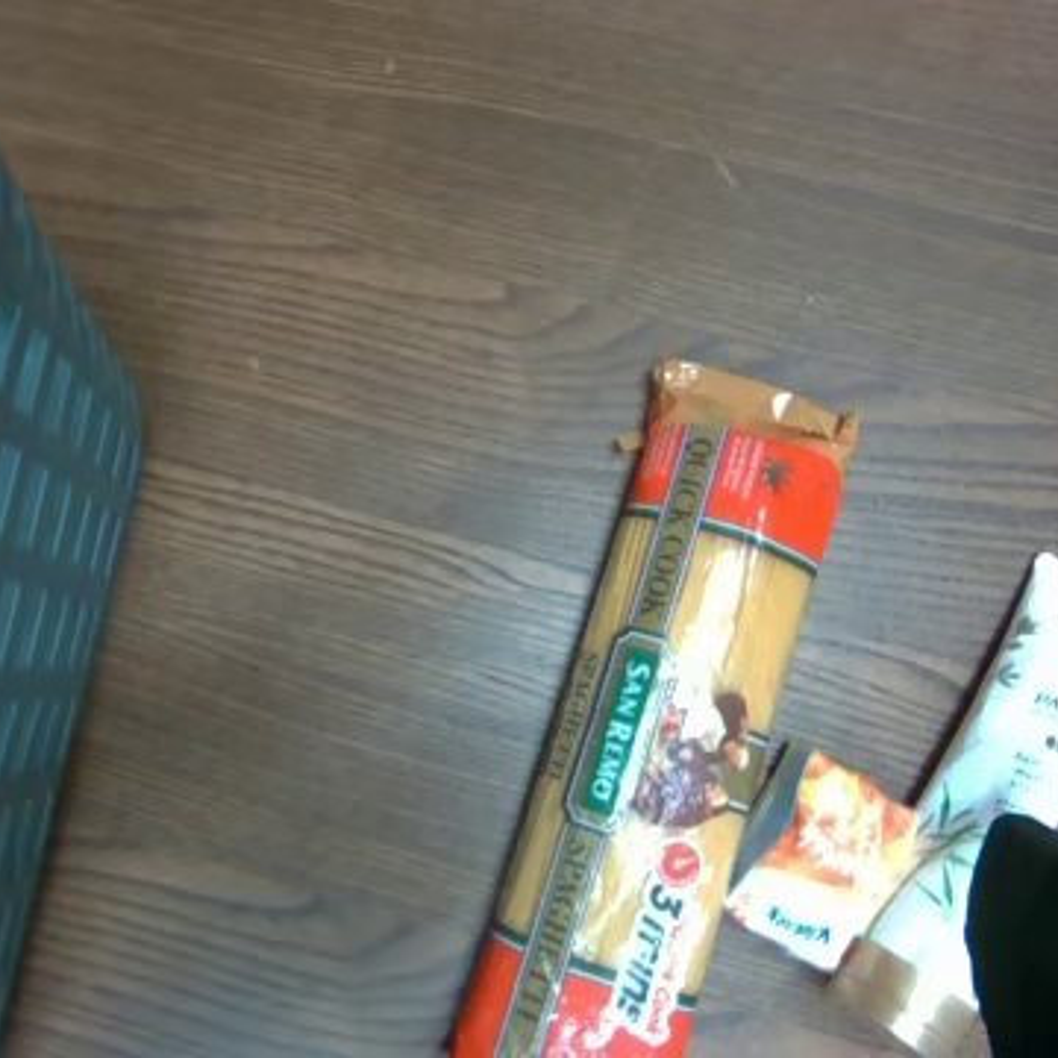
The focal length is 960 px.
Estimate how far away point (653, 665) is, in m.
0.380
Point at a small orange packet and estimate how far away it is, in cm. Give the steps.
Location: (830, 847)
Opposite edges: (774, 940), (866, 776)
Span in pixels = sqrt((866 - 774)^2 + (940 - 776)^2) = 188 px
True span: about 7.4 cm
Distance = focal length * true span / span in pixels = 960 * 7.4 / 188 = 37.8 cm
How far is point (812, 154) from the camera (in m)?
0.457
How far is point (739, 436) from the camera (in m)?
0.397
